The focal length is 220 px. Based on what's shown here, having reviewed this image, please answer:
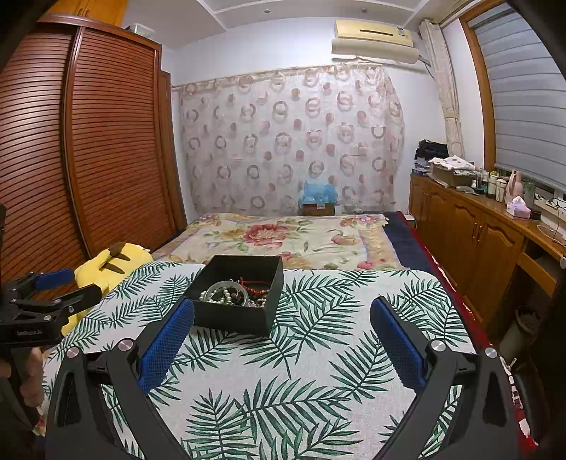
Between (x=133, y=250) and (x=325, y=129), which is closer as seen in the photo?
(x=133, y=250)

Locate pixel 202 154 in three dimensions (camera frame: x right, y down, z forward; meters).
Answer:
(-0.847, -0.903, 2.097)

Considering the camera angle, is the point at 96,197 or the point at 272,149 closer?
the point at 96,197

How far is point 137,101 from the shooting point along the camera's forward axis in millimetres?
882

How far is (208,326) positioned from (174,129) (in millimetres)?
2362

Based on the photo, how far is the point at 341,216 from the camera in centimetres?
145.7

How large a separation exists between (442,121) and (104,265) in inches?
110.32

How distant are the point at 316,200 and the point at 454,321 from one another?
1.87 meters

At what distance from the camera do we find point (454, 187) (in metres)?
1.21

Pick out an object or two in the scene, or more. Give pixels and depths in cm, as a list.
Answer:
- leaf-print tablecloth (318, 372): 22.0 cm
- black open box (230, 318): 27.4 cm
- yellow plush toy (106, 264): 60.4 cm

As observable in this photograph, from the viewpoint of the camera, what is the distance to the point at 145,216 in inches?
43.72

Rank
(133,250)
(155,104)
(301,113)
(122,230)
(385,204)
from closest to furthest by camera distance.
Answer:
(133,250) < (122,230) < (155,104) < (301,113) < (385,204)

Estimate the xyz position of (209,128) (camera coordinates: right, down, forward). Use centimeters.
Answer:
(-76.1, -114.7, 197.8)

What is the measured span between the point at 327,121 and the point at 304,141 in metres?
0.30

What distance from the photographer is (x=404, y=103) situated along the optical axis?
160.4 cm

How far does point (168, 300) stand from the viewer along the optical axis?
1.180 feet

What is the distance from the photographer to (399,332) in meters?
0.07

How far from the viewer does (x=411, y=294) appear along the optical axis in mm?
316
